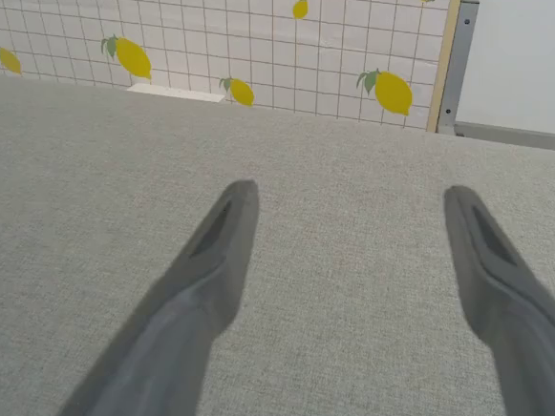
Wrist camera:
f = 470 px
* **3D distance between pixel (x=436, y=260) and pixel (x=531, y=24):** 839 mm
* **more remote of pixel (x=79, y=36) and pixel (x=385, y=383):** pixel (x=79, y=36)
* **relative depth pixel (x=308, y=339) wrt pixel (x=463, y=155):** -154 mm
